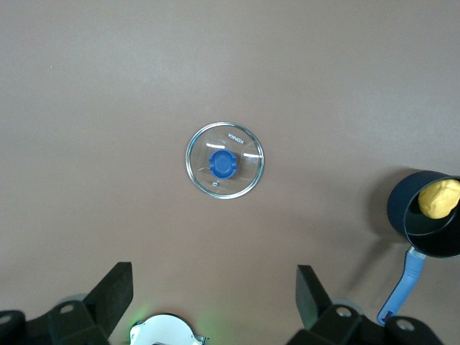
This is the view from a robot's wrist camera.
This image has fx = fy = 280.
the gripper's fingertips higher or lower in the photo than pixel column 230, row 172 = lower
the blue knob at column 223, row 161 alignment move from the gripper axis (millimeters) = 9 to the left; 55 up
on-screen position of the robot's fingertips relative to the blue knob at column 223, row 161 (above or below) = below
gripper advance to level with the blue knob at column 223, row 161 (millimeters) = 411
